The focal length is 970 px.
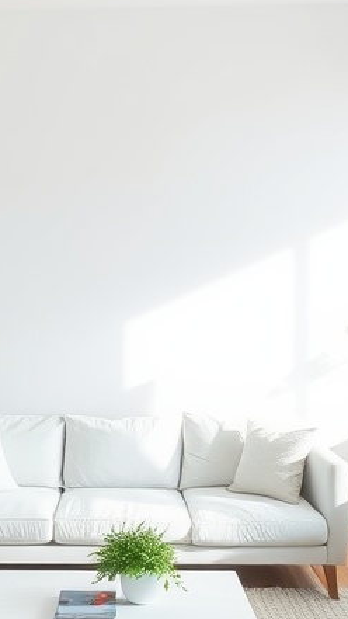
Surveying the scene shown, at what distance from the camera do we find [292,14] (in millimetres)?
5317

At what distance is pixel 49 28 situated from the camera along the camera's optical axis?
17.3ft

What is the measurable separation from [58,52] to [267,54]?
112 centimetres

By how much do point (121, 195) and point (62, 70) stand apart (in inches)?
29.3

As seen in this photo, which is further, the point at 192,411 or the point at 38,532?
the point at 192,411

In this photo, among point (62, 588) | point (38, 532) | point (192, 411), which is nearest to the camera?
point (62, 588)

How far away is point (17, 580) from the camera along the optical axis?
3.63m

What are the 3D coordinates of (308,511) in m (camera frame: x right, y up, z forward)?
(0.62, -0.93, 4.50)

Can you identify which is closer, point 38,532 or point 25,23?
point 38,532

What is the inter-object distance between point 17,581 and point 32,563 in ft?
2.67

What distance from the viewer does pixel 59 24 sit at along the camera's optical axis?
528 cm

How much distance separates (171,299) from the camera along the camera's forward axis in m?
5.32

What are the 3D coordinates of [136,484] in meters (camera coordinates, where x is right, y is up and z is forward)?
(-0.19, -0.90, 4.92)

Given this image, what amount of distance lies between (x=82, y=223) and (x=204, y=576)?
2271 mm

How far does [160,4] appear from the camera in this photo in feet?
17.2

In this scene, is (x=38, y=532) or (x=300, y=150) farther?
(x=300, y=150)

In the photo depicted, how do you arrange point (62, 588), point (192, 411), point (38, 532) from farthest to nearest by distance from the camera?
point (192, 411) → point (38, 532) → point (62, 588)

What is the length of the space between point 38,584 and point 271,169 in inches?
107

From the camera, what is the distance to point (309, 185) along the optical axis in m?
5.34

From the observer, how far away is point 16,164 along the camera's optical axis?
529 centimetres

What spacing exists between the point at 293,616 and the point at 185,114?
8.78ft

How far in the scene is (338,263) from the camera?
536 cm

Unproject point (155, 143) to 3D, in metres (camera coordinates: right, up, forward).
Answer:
(-0.11, 0.89, 5.31)
